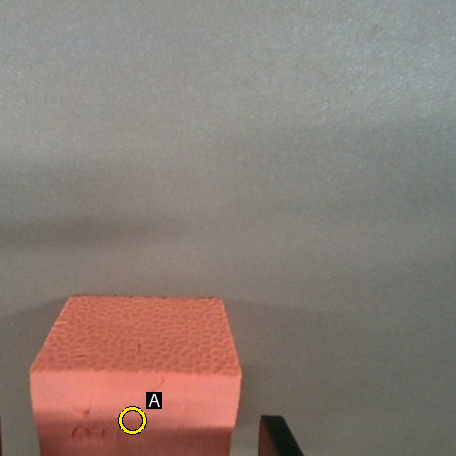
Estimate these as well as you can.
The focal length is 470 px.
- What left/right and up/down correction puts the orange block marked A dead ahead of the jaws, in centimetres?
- right: 0.3cm, up: 2.1cm
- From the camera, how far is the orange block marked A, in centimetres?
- 13.3cm
